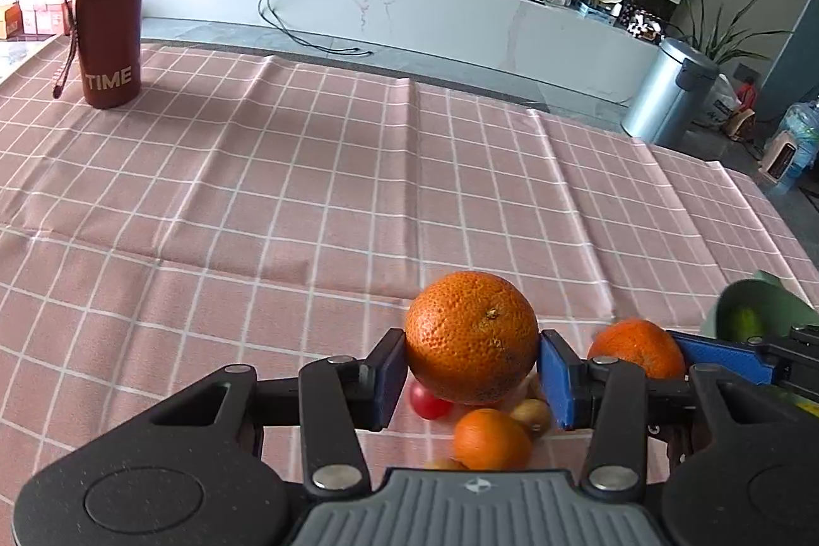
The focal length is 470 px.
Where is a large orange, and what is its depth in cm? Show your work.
Pixel: (469, 329)
Edge pixels: (471, 271), (471, 404)
Size in pixels = 404 − 271 = 133 px
Physical size ≈ 4.1 cm
Distance = focal length × physical size ÷ size in pixels = 470 × 4.1 ÷ 133 = 14.5 cm
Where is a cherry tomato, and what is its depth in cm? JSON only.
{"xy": [430, 409], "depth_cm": 25.2}
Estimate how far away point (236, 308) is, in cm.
27.1
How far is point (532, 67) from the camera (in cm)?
177.0
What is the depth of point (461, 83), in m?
1.580
